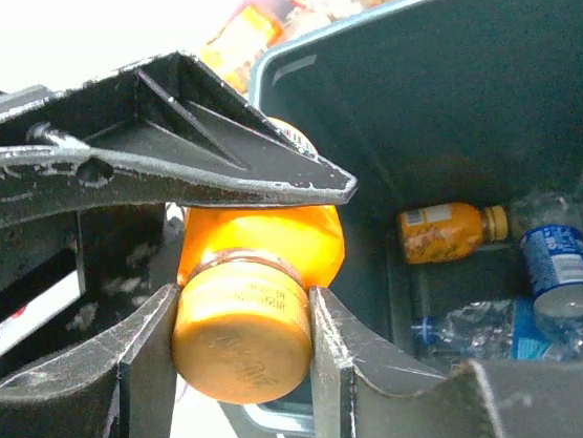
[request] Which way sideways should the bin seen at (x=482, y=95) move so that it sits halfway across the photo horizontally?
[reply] left
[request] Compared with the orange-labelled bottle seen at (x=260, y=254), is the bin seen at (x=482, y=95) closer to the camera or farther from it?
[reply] farther
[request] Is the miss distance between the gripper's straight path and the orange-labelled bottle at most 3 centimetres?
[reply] yes
